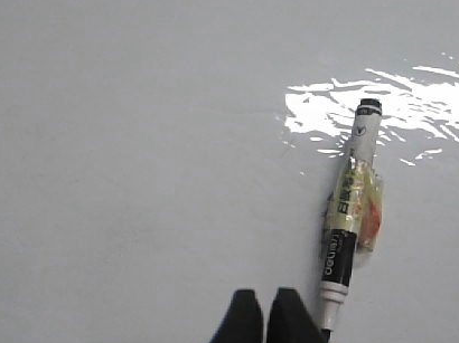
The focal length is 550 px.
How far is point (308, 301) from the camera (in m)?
0.296
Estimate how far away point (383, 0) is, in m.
0.375
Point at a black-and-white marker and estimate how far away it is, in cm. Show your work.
Position in the image: (350, 211)
Edge pixels: (328, 214), (361, 221)
Size in pixels = sqrt((361 - 328)**2 + (221 - 214)**2) = 34 px
True size ~ 1.8 cm
Depth = focal length * true size / size in pixels = 550 * 1.8 / 34 = 29.1 cm
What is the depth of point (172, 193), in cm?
31.8
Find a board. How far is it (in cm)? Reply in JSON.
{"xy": [73, 105], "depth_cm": 33.8}
